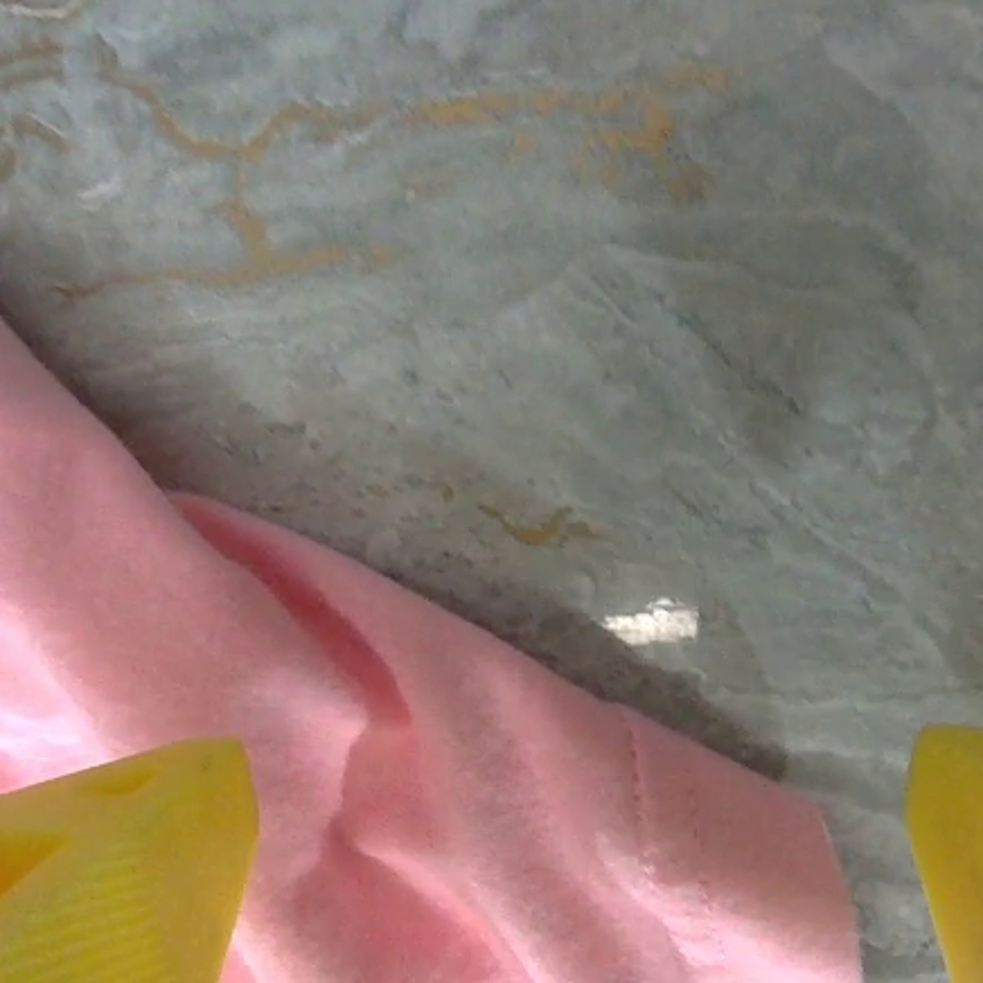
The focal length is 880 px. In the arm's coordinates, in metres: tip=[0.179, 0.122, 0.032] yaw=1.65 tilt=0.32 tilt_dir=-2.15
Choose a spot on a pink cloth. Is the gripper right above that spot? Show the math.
Pink cloth: at (474, 819)
Spot straight below the gripper: (612, 699)
Error right in the image ≈ -0.015 m
Error up in the image ≈ -0.013 m
Image right, in the arm's axes = (cos(yaw), sin(yaw)) = (cos(1.65), sin(1.65)) = (-0.079, 0.997)
Image up, in the arm's axes = (-sin(yaw), cos(yaw)) = (-0.997, -0.079)
Move = error right * image right + error up * image up = -0.015 * (-0.079, 0.997) + (-0.013) * (-0.997, -0.079) = (0.014, -0.014) m
New position = tip + move = (0.179, 0.122) + (0.014, -0.014) = (0.193, 0.108) m
Distance to move = sqrt(0.014^2 + (-0.014)^2) = 0.01980 m
Lined up (within 0.02 m)? 0.01980 < 0.02, so yes
